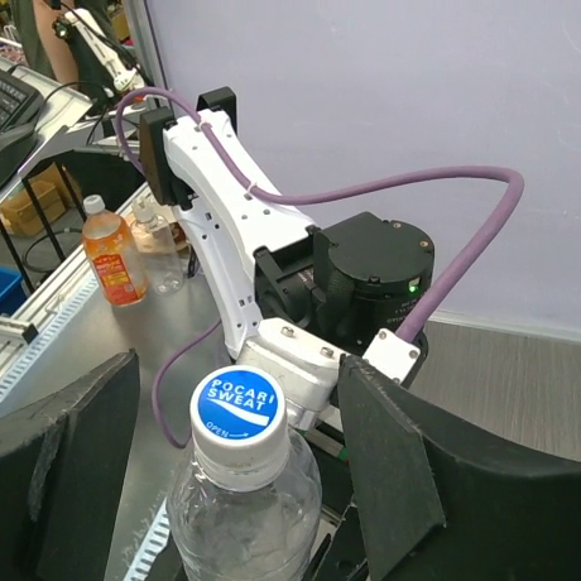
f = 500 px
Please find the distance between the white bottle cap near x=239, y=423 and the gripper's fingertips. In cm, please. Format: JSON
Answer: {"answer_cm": 1.8}
